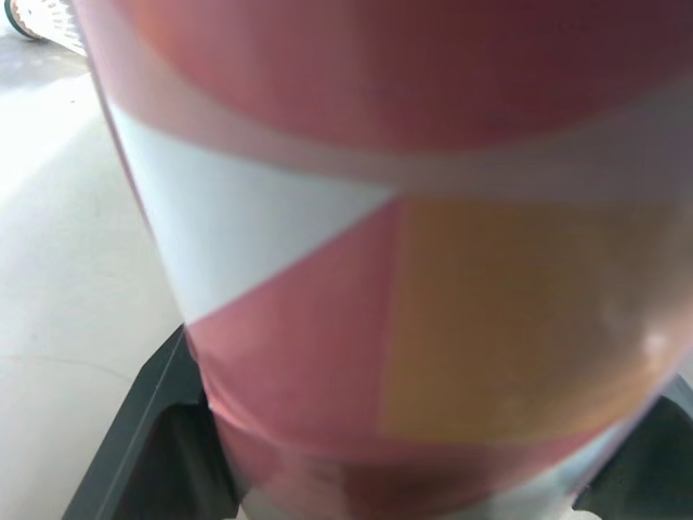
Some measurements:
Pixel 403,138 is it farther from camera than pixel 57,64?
no

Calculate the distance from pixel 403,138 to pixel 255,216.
Pixel 403,138 and pixel 255,216 sit about 2.1 cm from each other.

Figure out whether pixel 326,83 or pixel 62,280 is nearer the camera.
Between pixel 62,280 and pixel 326,83, the lens is nearest to pixel 326,83.

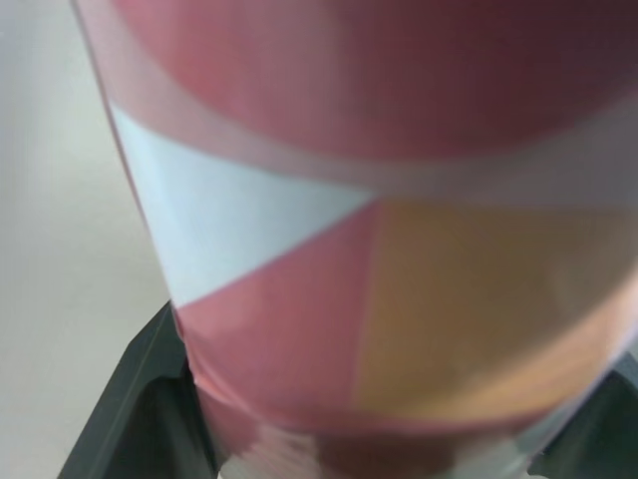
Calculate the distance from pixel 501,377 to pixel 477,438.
Pixel 501,377 and pixel 477,438 sit about 1.6 cm from each other.

